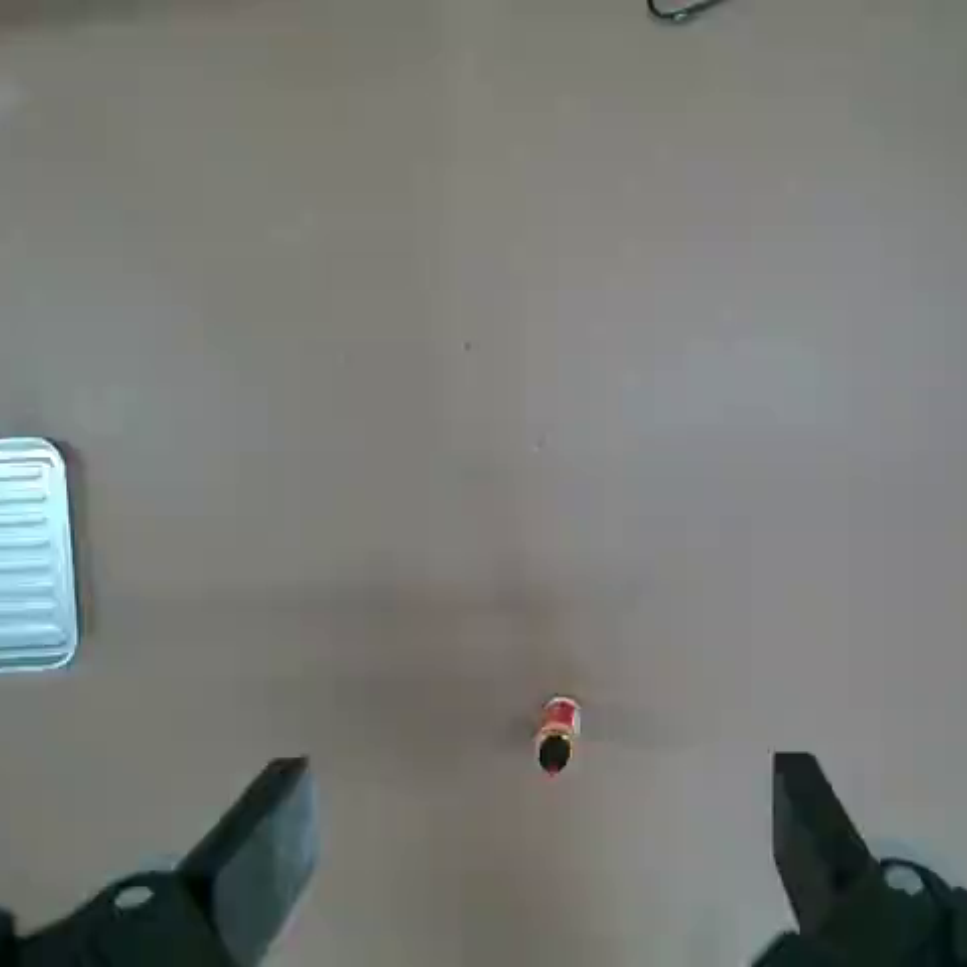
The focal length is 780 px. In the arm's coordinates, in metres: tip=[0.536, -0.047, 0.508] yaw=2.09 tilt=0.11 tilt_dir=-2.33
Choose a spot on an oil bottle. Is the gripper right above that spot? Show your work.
Oil bottle: pixel (557, 732)
Where the gripper would land: (604, 543)
Offset right in the image ≈ -0.036 m
Offset up in the image ≈ -0.135 m
Image right, in the arm's axes = (cos(yaw), sin(yaw)) = (cos(2.09), sin(2.09)) = (-0.496, 0.868)
Image up, in the arm's axes = (-sin(yaw), cos(yaw)) = (-0.868, -0.496)
Move = offset right × image right + offset up × image up = -0.036 × (-0.496, 0.868) + (-0.135) × (-0.868, -0.496) = (0.135, 0.036) m
Target = tip + move = (0.536, -0.047) + (0.135, 0.036) = (0.671, -0.011) m
Length of the move = √(0.135² + 0.036²) = 0.140 m
Lined up (within 0.02 m)? 0.140 ≥ 0.02, so no
